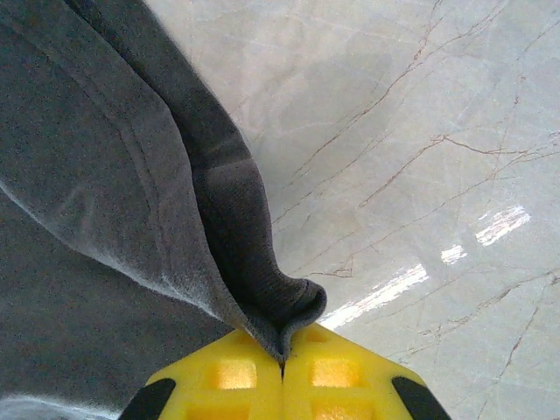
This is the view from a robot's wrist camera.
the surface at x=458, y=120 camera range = 118 millimeters
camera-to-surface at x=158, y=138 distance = 137 millimeters
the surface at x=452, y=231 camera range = 130 millimeters
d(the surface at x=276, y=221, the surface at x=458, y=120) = 76 millimeters
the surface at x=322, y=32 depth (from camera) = 117 millimeters
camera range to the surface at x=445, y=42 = 111 millimeters
